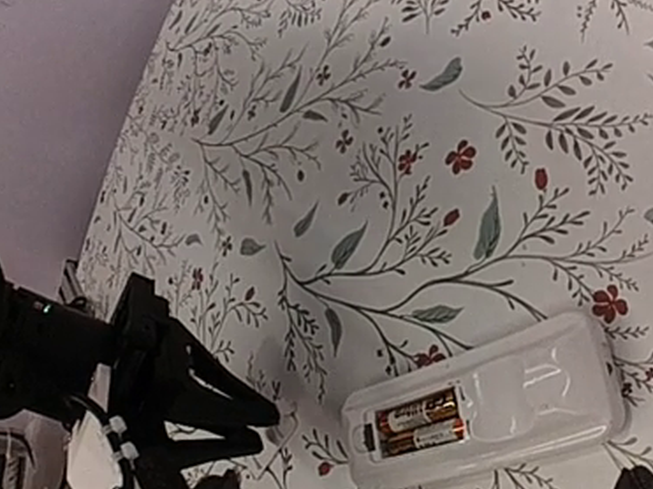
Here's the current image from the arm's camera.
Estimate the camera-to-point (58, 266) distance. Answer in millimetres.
791 mm
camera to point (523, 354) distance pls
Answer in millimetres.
205 mm
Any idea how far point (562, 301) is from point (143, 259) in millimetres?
434 mm
